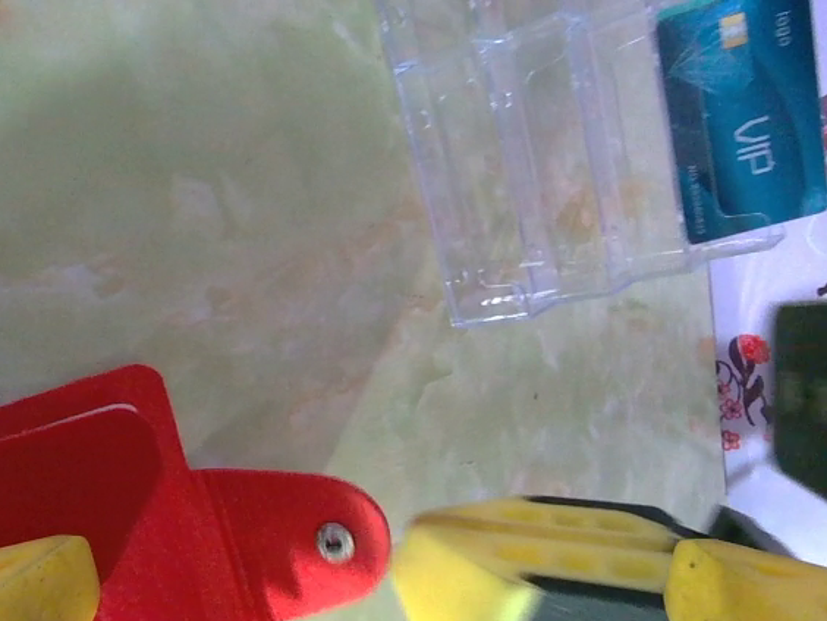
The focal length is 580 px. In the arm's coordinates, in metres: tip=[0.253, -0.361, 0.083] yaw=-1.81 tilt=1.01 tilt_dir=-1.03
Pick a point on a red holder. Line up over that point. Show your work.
Red holder: at (211, 558)
Spot straight below the gripper: (189, 499)
Error right in the image ≈ 0.005 m
Error up in the image ≈ -0.014 m
Image right, in the arm's axes = (cos(yaw), sin(yaw)) = (cos(-1.81), sin(-1.81)) = (-0.237, -0.972)
Image up, in the arm's axes = (-sin(yaw), cos(yaw)) = (0.972, -0.237)
Move = error right * image right + error up * image up = 0.005 * (-0.237, -0.972) + (-0.014) * (0.972, -0.237) = (-0.015, -0.002) m
New position = tip + move = (0.253, -0.361) + (-0.015, -0.002) = (0.238, -0.363) m
Distance to move = sqrt((-0.015)^2 + (-0.002)^2) = 0.015 m
Lined up before moving (within 0.02 m)? 0.015 < 0.02, so yes
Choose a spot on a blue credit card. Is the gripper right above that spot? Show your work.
Blue credit card: at (739, 57)
Spot straight below the gripper: (189, 499)
Error right in the image ≈ 0.166 m
Error up in the image ≈ 0.156 m
Image right, in the arm's axes = (cos(yaw), sin(yaw)) = (cos(-1.81), sin(-1.81)) = (-0.237, -0.972)
Image up, in the arm's axes = (-sin(yaw), cos(yaw)) = (0.972, -0.237)
Move = error right * image right + error up * image up = 0.166 * (-0.237, -0.972) + 0.156 * (0.972, -0.237) = (0.112, -0.198) m
New position = tip + move = (0.253, -0.361) + (0.112, -0.198) = (0.365, -0.559) m
Distance to move = sqrt(0.112^2 + (-0.198)^2) = 0.227 m
Lined up (within 0.02 m)? 0.227 >= 0.02, so no
